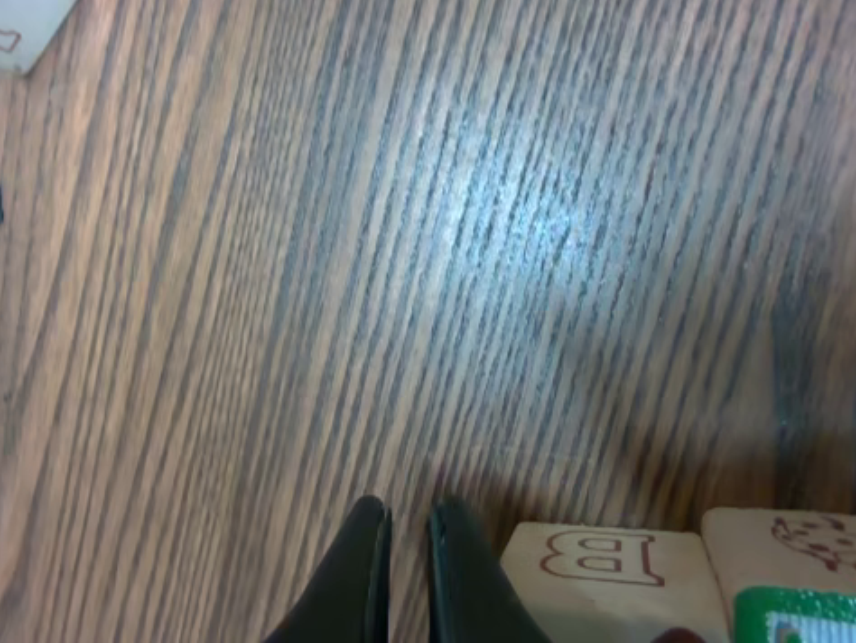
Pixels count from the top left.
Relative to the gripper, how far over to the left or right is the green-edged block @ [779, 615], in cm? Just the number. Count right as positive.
4.3

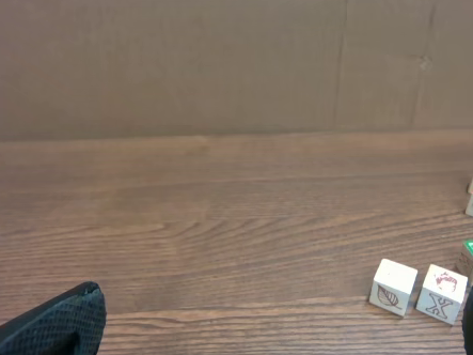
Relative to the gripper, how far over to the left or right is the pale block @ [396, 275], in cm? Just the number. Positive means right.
9.8

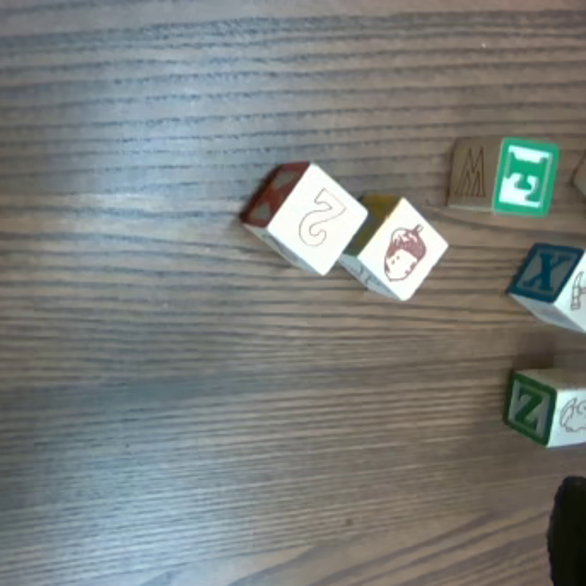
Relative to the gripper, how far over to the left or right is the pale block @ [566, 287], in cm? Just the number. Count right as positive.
14.1

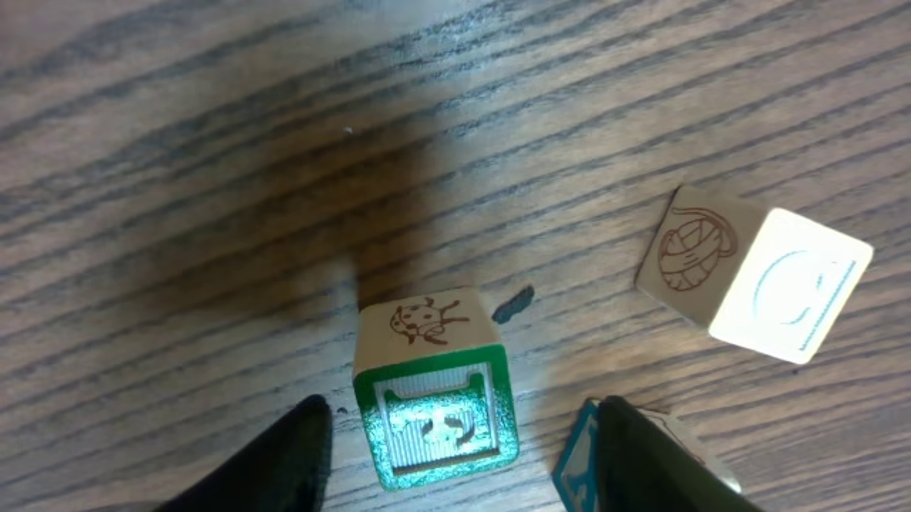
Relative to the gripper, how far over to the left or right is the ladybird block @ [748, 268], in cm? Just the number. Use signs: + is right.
5.9

